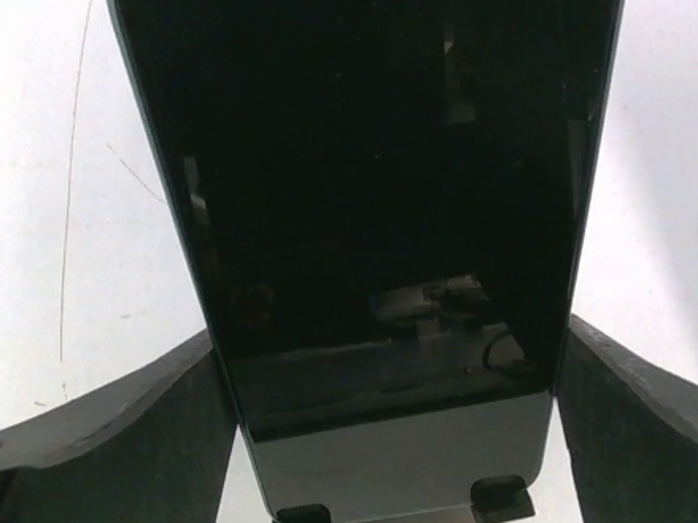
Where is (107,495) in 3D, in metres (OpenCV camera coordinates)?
(-0.031, 0.030, 0.083)

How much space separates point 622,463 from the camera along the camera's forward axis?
98 millimetres

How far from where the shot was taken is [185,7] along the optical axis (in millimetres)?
80

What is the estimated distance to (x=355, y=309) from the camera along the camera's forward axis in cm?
11.4

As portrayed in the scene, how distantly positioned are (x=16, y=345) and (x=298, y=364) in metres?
0.159

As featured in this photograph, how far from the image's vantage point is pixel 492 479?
156 mm

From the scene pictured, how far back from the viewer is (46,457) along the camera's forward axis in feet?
0.240

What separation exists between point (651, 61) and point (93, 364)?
25.6 cm

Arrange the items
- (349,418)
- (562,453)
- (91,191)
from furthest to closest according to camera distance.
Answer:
(91,191) > (562,453) > (349,418)

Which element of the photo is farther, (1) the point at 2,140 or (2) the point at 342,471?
(1) the point at 2,140

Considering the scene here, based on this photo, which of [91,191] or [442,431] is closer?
[442,431]

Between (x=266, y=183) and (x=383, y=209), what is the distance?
1.9 centimetres

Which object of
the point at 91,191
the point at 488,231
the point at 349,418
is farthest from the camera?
the point at 91,191

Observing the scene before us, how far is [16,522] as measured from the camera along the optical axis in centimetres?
6.5

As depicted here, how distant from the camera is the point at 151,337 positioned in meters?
0.237

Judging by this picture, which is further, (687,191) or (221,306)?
(687,191)

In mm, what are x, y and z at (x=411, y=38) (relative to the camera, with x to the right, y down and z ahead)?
(9, -31, 84)

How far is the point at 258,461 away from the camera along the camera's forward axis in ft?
0.470

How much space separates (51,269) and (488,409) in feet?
0.589

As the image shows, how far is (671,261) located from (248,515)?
0.187 metres

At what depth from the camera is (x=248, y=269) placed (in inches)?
4.22

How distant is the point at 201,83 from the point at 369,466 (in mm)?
98

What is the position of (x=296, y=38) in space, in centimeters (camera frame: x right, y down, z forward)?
(-0.7, -3.0, 8.3)
